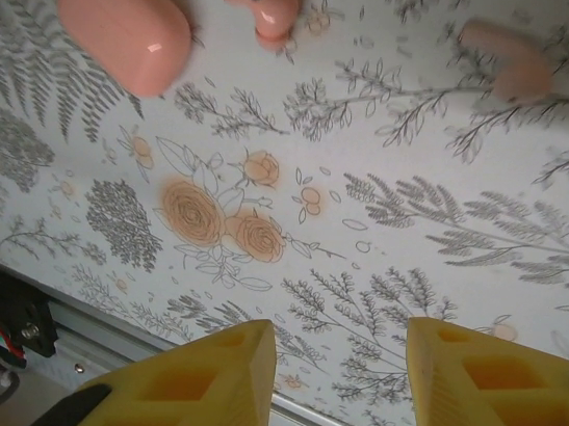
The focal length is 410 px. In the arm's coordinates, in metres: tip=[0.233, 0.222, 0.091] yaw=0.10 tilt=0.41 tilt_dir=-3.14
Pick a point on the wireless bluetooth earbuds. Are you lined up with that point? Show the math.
Wireless bluetooth earbuds: pixel (269, 7)
Spot straight below the gripper: (418, 198)
Error right in the image: about -0.051 m
Error up in the image: about 0.070 m
Image right, in the arm's axes = (cos(yaw), sin(yaw)) = (cos(0.10), sin(0.10)) = (0.995, 0.100)
Image up, in the arm's axes = (-sin(yaw), cos(yaw)) = (-0.100, 0.995)
Move = error right * image right + error up * image up = -0.051 * (0.995, 0.100) + 0.070 * (-0.100, 0.995) = (-0.058, 0.065) m
Target = tip + move = (0.233, 0.222) + (-0.058, 0.065) = (0.175, 0.287) m
Length of the move = sqrt((-0.058)^2 + 0.065^2) = 0.087 m
Lined up (within 0.02 m)? 0.087 >= 0.02, so no
